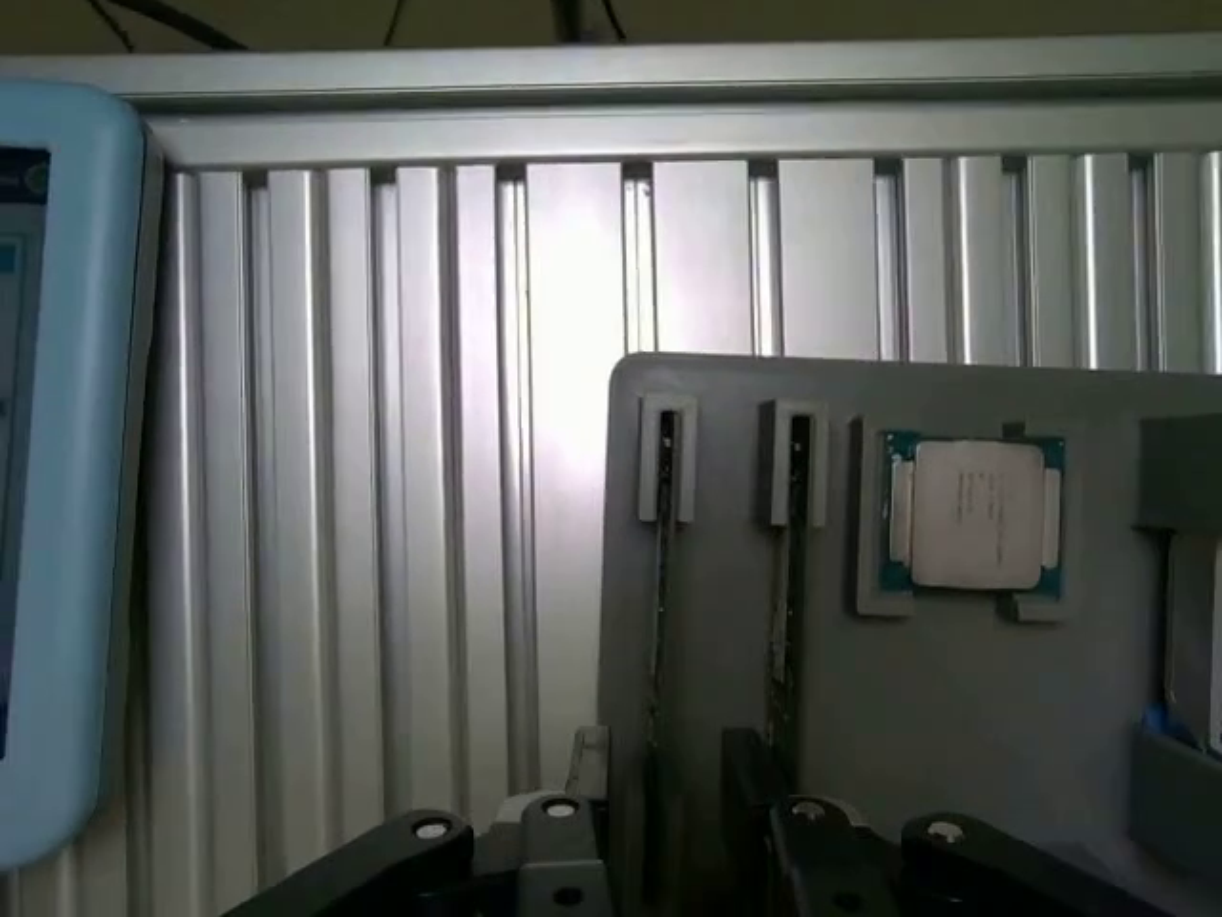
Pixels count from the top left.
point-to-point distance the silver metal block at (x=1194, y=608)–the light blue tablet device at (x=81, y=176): 0.330 meters.
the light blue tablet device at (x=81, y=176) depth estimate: 0.201 meters.
